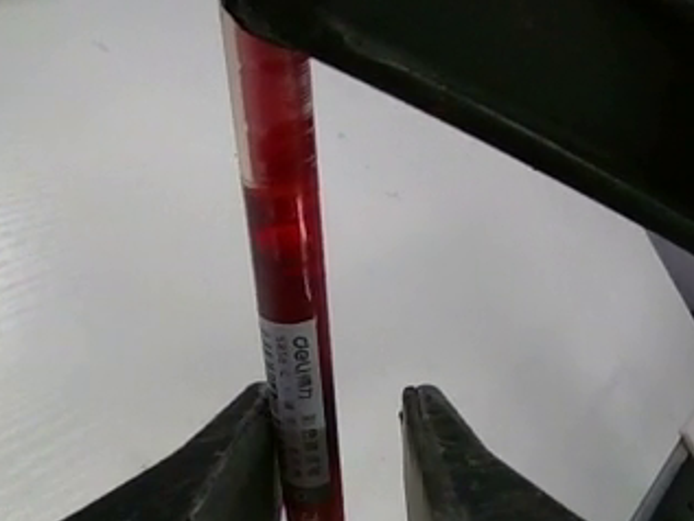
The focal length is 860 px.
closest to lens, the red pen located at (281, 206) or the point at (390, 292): the red pen located at (281, 206)
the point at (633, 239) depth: 674 mm
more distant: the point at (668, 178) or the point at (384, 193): the point at (384, 193)
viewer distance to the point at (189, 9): 425 mm
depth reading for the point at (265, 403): 130 mm
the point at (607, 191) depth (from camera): 99 mm
